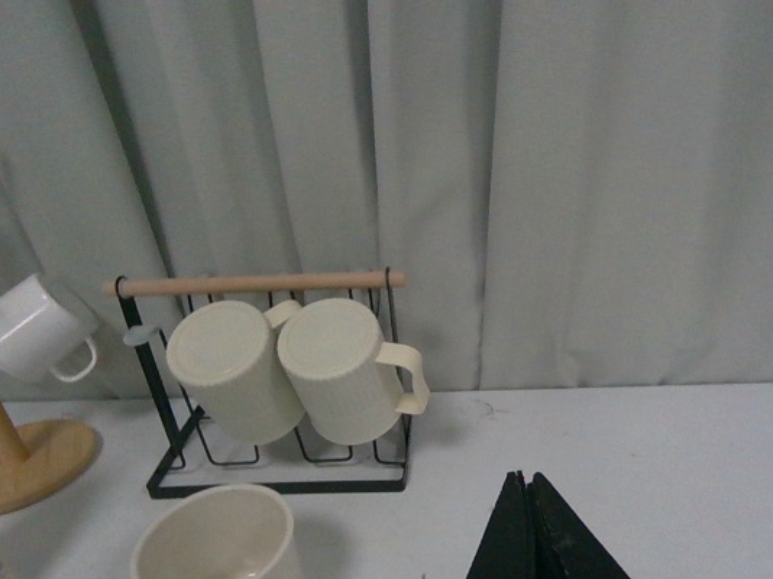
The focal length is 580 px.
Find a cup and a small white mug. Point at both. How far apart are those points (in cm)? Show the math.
Cup: at (336, 358), depth ≈ 40.1 cm
Small white mug: at (41, 322), depth ≈ 46.9 cm
Difference in the image plane ≈ 25.9 cm
Depth difference = 46.9 - 40.1 = 6.8 cm
Total distance = sqrt(difference in the image plane^2 + depth difference^2) = sqrt(25.9^2 + 6.8^2) = 26.8 cm
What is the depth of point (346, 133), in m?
0.450
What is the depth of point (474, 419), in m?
0.582
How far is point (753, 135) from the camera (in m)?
0.451
